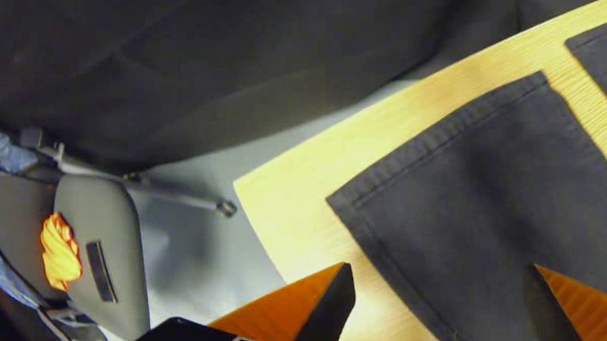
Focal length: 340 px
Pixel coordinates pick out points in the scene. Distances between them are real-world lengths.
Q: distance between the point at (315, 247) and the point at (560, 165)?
~16.3 cm.

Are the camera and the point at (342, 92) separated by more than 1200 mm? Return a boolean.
False

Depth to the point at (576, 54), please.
~15.4 cm.

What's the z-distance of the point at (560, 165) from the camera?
~15.2 cm.

